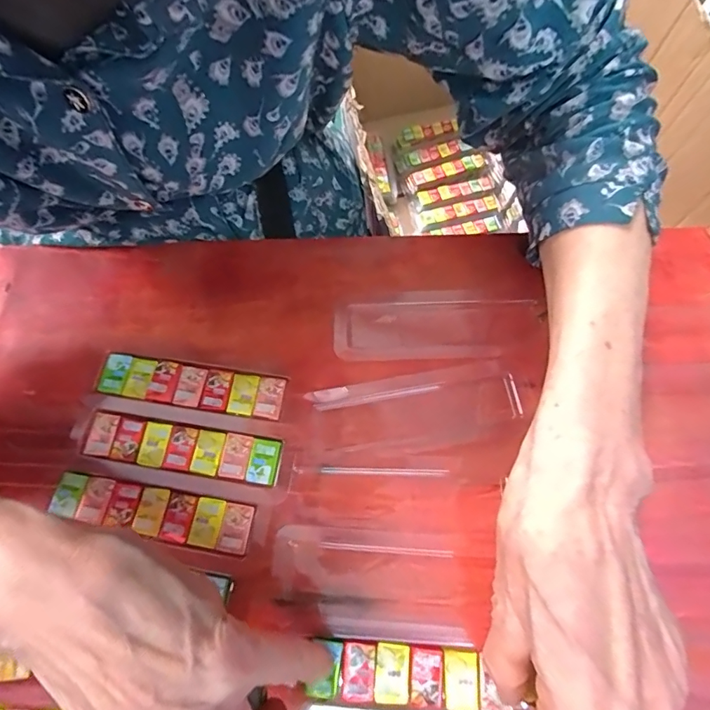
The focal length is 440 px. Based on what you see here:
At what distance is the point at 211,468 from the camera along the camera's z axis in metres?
0.260

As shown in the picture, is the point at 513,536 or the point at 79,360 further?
the point at 79,360

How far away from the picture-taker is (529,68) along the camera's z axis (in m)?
0.205

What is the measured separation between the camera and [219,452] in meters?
0.263

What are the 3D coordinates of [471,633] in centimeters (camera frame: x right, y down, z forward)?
(6.1, 14.7, 23.2)

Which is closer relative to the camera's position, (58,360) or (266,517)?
(266,517)

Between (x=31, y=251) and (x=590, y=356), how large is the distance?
371 mm

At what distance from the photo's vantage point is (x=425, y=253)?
0.311m

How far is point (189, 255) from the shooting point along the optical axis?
1.044 ft

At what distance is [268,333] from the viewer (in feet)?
0.958

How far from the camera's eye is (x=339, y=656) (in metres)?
0.226

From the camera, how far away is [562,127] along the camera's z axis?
224 mm

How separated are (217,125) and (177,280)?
0.112 m

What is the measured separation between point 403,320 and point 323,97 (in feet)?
0.489

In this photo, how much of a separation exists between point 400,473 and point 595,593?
12.1 centimetres

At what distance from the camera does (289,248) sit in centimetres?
31.8

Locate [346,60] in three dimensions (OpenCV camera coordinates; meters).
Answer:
(-0.005, -0.157, 0.236)

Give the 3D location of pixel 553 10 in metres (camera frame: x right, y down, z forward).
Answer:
(0.086, -0.149, 0.192)

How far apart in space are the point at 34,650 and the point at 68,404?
0.162 metres

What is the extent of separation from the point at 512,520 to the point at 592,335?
0.084m

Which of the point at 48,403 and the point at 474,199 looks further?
the point at 474,199

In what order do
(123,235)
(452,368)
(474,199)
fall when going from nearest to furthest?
(452,368)
(123,235)
(474,199)

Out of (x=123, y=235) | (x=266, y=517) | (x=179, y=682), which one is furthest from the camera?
(x=123, y=235)
